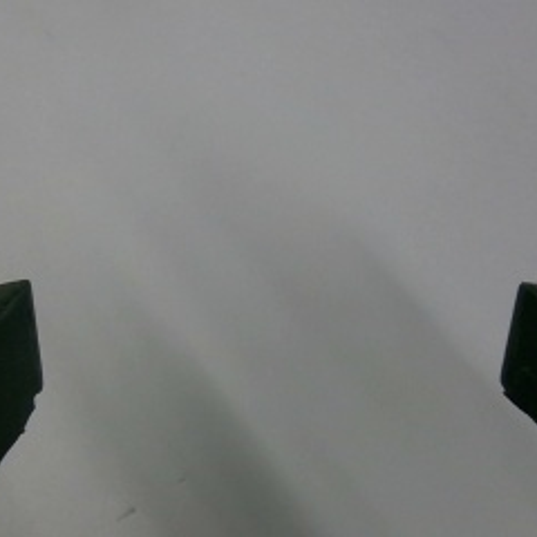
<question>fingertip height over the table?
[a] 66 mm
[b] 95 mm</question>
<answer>a</answer>
